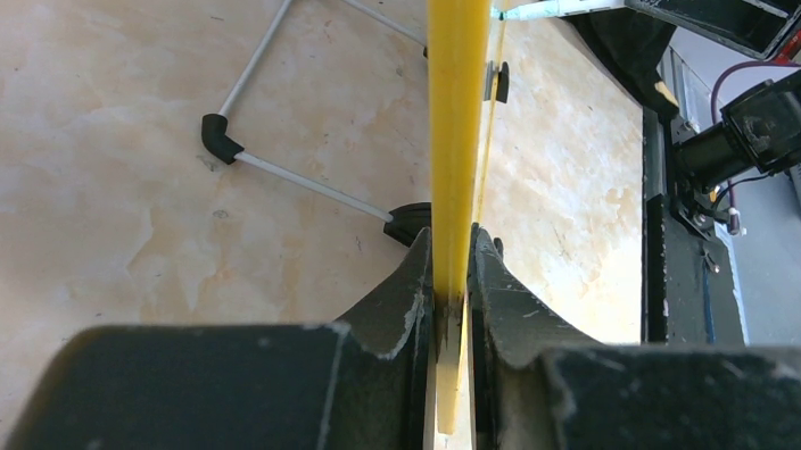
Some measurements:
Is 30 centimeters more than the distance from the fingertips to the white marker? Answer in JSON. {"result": true}
